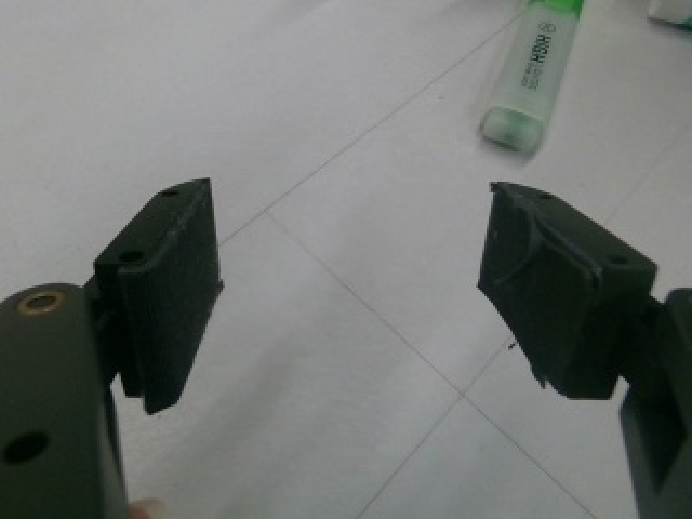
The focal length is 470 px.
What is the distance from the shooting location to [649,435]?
0.233 ft

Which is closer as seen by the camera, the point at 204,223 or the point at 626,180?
the point at 204,223

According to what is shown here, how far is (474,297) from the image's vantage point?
0.163 m

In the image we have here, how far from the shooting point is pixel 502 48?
22.3 cm

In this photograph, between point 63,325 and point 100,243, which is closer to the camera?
point 63,325

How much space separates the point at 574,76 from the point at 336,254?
0.144 metres

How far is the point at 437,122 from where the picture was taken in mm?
199

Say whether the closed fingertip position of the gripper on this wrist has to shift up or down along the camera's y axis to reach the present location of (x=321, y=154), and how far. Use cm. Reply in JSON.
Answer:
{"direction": "up", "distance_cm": 3.7}

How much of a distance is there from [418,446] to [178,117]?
0.501ft

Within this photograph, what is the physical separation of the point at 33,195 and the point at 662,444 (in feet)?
0.636

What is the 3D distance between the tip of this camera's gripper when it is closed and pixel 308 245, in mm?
60

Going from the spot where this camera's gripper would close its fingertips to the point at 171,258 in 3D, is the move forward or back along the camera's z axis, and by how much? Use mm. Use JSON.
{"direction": "back", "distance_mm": 24}

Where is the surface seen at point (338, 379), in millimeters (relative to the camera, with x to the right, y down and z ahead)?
(-3, 37, 146)

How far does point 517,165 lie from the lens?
0.191 meters

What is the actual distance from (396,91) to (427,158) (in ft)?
0.123

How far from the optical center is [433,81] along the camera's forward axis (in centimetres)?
20.9

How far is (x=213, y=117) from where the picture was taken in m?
0.190

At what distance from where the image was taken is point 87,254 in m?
0.157

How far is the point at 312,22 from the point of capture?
22.1cm

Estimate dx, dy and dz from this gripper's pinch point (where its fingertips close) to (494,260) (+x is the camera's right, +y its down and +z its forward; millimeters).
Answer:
(36, 5, 4)

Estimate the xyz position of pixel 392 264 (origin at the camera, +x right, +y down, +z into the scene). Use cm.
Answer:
(1.6, 0.2, 16.6)

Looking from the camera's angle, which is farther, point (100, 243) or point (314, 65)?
point (314, 65)

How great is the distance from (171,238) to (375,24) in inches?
7.15

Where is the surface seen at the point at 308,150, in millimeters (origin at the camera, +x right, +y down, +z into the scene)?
(-15, -43, 186)

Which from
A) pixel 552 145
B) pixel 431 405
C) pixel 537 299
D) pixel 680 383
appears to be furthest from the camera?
pixel 552 145

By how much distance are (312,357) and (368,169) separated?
0.078 metres

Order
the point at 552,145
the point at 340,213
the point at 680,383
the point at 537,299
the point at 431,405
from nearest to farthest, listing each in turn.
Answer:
the point at 680,383 → the point at 537,299 → the point at 431,405 → the point at 340,213 → the point at 552,145
